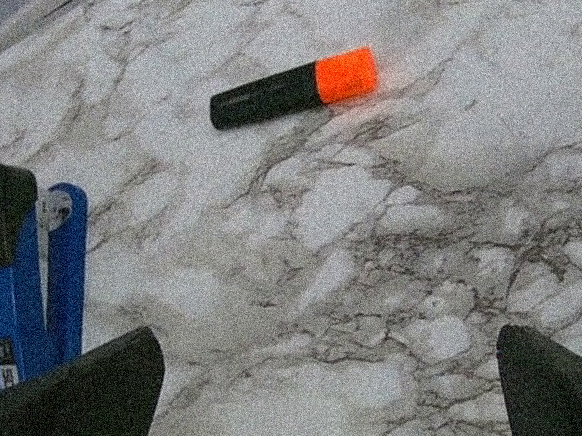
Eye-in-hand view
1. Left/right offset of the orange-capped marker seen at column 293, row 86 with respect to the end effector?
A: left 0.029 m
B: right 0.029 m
A
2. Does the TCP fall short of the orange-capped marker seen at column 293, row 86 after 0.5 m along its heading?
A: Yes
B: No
B
